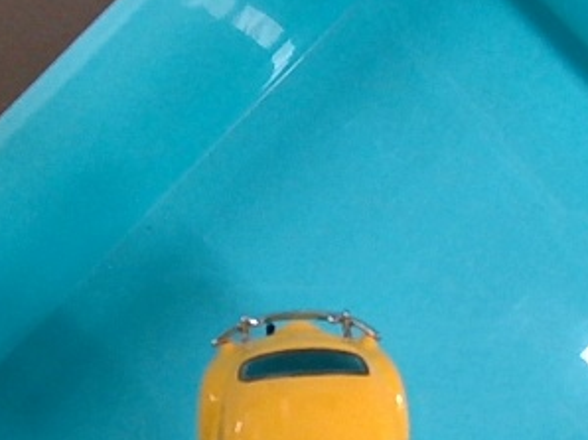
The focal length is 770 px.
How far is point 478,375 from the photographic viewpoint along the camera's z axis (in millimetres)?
253

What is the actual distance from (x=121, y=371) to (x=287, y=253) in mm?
68

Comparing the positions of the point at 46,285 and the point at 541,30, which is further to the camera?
the point at 541,30

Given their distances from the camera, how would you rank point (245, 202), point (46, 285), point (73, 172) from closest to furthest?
point (73, 172)
point (46, 285)
point (245, 202)

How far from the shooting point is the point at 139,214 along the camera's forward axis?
25.9 cm

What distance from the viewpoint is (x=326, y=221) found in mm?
260

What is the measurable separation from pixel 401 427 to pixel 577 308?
0.13 metres

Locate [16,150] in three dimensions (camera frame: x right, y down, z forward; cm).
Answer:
(-5.9, -1.4, 17.1)

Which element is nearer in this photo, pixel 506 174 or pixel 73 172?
pixel 73 172

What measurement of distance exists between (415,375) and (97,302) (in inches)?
4.31

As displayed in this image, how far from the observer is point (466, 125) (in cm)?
26.2

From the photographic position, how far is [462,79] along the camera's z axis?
0.26 metres

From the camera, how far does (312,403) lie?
0.464 feet

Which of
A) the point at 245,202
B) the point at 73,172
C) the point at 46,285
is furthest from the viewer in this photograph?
the point at 245,202

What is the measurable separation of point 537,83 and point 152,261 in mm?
144

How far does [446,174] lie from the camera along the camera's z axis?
0.26 meters

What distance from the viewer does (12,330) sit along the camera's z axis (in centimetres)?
24.7

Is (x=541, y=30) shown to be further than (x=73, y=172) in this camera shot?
Yes

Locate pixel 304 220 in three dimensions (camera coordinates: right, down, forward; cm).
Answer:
(0.4, 0.0, 26.1)

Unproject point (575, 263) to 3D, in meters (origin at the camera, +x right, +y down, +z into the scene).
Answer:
(0.097, 0.015, 0.256)

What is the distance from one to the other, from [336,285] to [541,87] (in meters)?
0.10

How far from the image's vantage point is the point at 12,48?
27.0 cm

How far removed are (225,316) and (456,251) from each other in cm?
8.1
